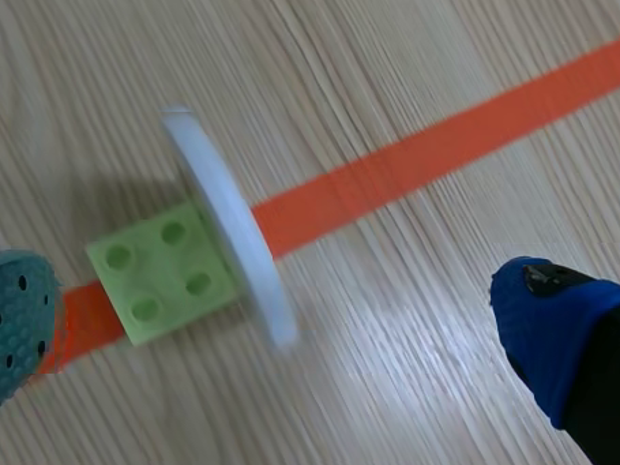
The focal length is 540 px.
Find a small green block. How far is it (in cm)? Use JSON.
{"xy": [162, 274], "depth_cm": 15.1}
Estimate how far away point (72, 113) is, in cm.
17.4
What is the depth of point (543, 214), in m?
0.21
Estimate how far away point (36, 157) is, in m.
0.17
